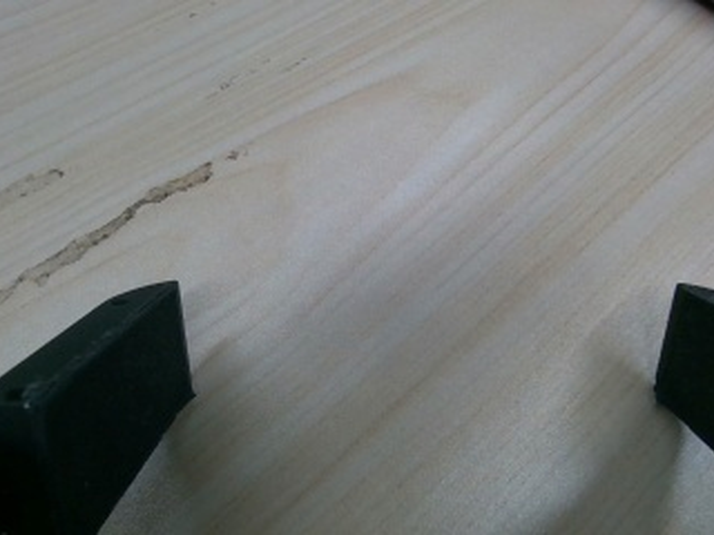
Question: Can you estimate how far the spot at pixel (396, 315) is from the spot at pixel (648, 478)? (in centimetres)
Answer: 5.6 cm

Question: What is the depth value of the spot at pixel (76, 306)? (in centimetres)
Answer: 10.7 cm

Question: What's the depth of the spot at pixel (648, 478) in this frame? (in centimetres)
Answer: 8.7 cm

